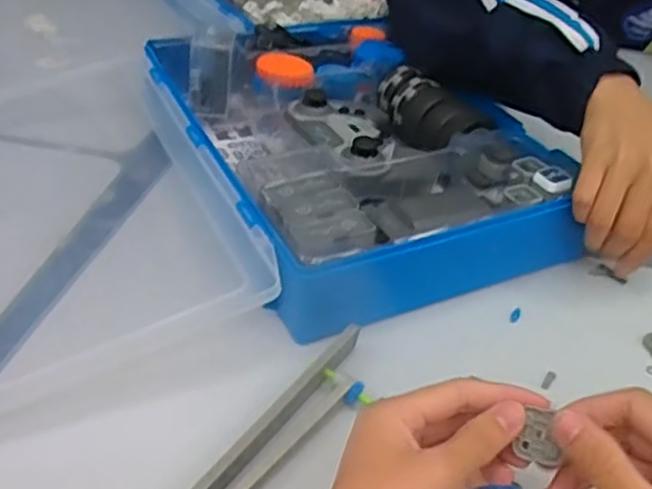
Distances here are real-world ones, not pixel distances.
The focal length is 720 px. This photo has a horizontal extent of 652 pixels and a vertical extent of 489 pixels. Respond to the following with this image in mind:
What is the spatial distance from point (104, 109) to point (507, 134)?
38.9cm

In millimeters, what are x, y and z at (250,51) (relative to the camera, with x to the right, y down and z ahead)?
(-71, -180, 675)

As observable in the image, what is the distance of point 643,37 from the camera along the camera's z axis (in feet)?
3.128

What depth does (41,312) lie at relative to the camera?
47.8cm

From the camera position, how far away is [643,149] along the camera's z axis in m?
0.484

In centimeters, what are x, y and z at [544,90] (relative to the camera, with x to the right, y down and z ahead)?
(17.1, -12.0, 55.3)

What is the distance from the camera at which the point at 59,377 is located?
404mm

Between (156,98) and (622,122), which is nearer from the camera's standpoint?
(622,122)

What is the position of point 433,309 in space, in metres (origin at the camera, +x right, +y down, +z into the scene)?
(0.078, 0.047, 0.515)

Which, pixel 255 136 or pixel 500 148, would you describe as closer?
pixel 500 148

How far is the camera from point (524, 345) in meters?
0.488

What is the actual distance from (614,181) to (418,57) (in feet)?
0.811

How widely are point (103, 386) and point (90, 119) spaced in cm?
37.3

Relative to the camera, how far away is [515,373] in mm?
472

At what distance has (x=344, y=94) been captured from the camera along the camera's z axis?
2.278 feet

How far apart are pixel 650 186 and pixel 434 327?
17.9 cm

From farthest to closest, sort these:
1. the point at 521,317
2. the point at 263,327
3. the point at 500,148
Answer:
1. the point at 500,148
2. the point at 521,317
3. the point at 263,327

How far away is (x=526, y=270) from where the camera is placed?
1.805ft

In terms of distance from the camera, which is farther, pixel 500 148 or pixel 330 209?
pixel 500 148

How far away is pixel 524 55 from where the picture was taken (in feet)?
1.817

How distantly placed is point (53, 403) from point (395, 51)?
0.475 metres

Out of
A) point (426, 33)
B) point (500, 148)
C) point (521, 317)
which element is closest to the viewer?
point (521, 317)

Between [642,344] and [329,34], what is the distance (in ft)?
1.446
